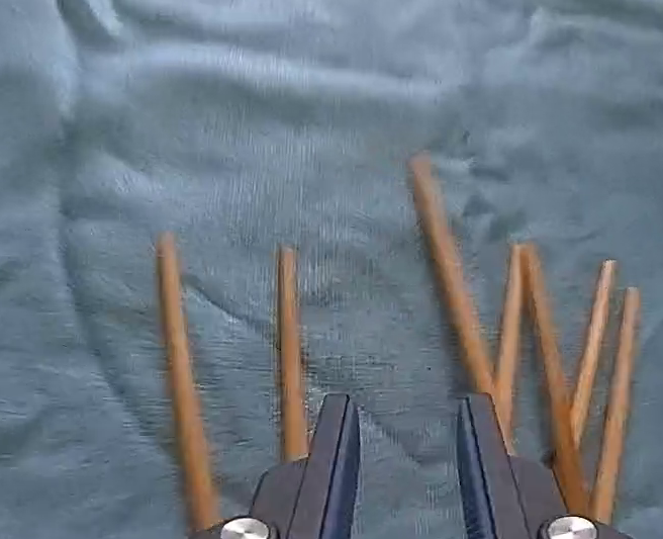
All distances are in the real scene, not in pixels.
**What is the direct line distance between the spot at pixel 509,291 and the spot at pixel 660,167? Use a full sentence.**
The actual distance between the spot at pixel 509,291 and the spot at pixel 660,167 is close to 133 mm.

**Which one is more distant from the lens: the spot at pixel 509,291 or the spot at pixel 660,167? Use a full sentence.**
When the spot at pixel 509,291 and the spot at pixel 660,167 are compared by camera distance, the farther is the spot at pixel 660,167.

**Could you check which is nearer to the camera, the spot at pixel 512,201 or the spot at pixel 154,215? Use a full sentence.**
For the spot at pixel 512,201 versus the spot at pixel 154,215, closer to the camera is the spot at pixel 154,215.

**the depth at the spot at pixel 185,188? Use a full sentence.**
In this image, the depth of the spot at pixel 185,188 is roughly 221 mm.

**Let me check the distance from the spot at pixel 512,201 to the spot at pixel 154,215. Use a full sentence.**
distance from the spot at pixel 512,201 to the spot at pixel 154,215 is roughly 145 mm

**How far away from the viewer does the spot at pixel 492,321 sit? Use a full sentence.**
The depth of the spot at pixel 492,321 is 227 mm.

